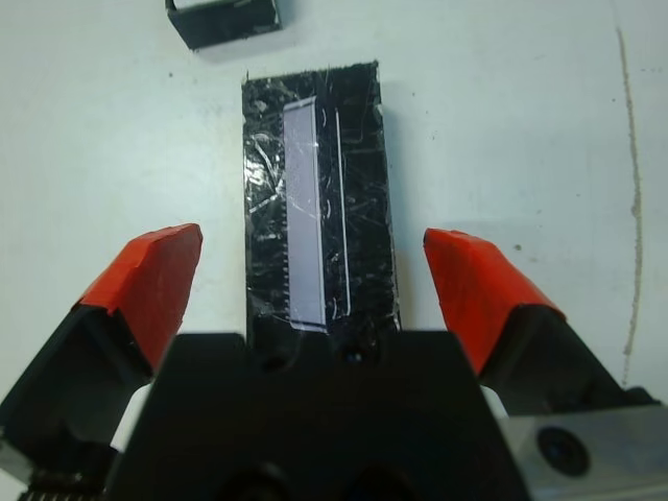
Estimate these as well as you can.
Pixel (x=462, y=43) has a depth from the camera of 14.4 cm.
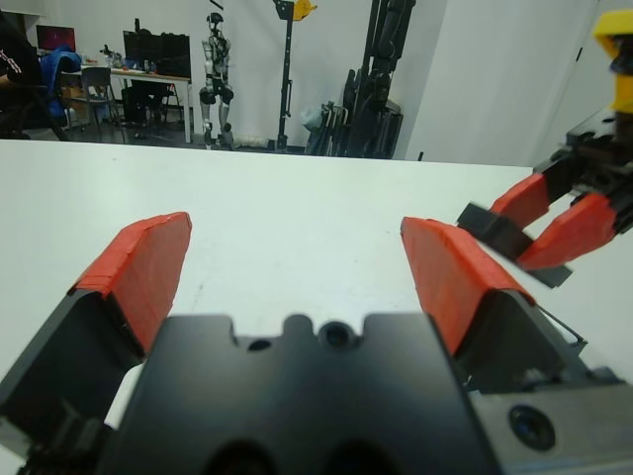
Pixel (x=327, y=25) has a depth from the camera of 310.5 cm.
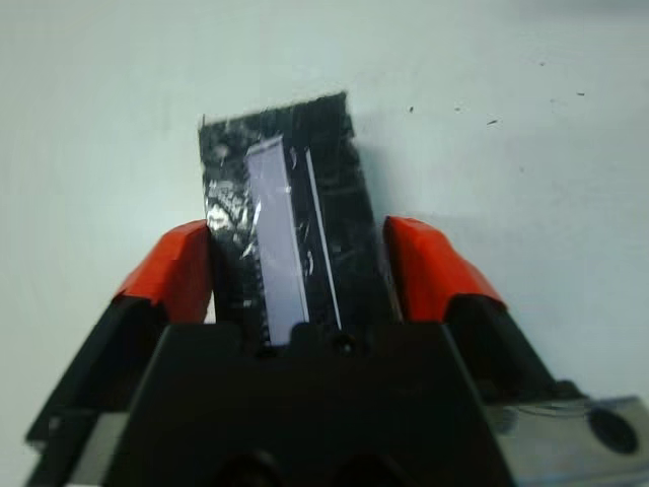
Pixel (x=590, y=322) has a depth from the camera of 10.2 cm.
